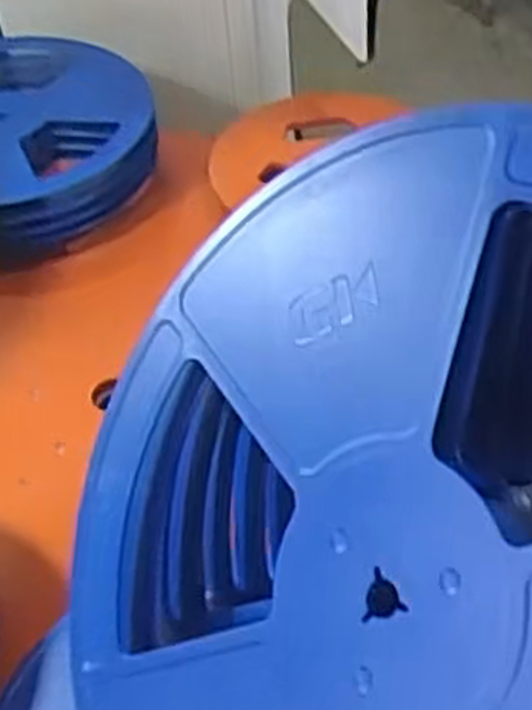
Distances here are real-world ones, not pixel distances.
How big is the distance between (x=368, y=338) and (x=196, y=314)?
0.071 m

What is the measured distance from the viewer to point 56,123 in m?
1.127

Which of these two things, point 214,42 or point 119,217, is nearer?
point 119,217

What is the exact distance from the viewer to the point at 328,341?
39.3cm

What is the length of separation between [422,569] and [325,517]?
4.4 centimetres

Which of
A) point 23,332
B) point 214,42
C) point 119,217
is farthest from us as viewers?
point 214,42

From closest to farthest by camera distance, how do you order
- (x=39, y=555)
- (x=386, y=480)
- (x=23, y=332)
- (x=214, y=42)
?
(x=386, y=480), (x=39, y=555), (x=23, y=332), (x=214, y=42)

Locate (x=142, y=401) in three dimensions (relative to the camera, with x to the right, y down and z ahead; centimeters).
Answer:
(-5.0, 2.0, 42.6)

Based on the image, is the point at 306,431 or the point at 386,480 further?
the point at 306,431

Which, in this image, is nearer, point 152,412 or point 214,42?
point 152,412

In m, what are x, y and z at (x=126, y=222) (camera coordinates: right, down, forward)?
(-0.148, -0.140, 1.152)

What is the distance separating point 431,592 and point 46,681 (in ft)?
1.570

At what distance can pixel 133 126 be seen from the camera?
1136mm

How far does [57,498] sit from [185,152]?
47.6 cm

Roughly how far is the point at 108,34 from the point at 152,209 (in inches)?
13.29

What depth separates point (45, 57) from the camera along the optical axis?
1227 mm

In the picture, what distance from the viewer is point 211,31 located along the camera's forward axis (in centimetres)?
138.5

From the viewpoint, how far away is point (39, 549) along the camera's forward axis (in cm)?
85.9

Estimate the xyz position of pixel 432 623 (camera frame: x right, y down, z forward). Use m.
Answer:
(0.052, 0.084, 0.312)

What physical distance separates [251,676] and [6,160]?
85.5 cm

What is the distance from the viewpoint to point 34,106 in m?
1.157

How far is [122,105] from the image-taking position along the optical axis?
3.779ft

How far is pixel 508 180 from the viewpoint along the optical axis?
0.322 metres
